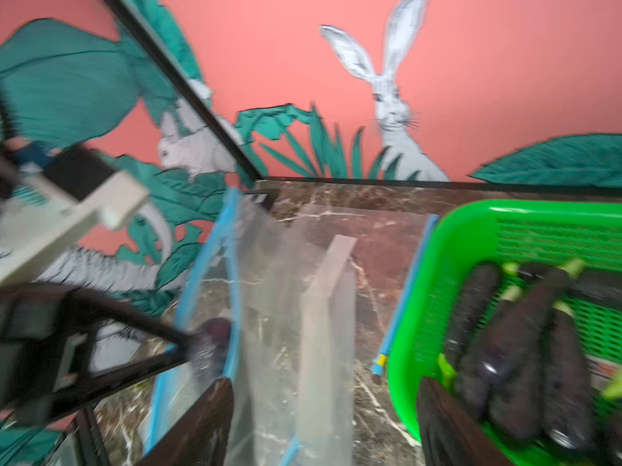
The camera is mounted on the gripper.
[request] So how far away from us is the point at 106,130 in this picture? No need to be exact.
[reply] ~62 centimetres
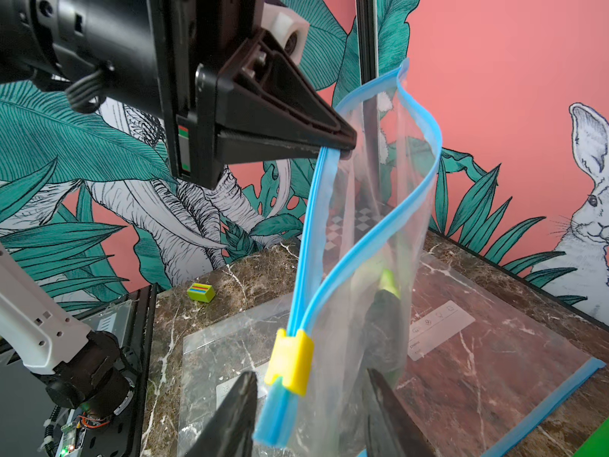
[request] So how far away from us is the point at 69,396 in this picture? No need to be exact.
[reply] ~35 centimetres
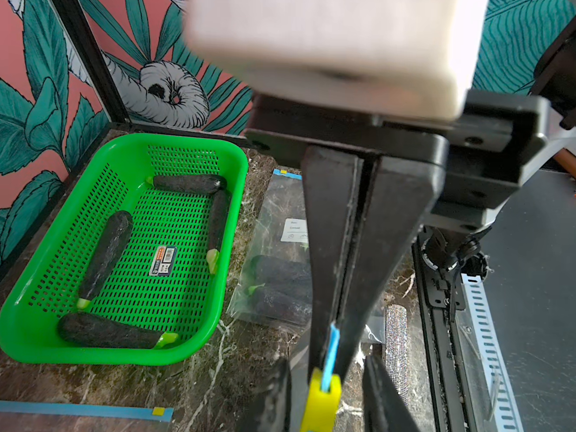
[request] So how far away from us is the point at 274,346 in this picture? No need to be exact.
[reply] ~49 centimetres
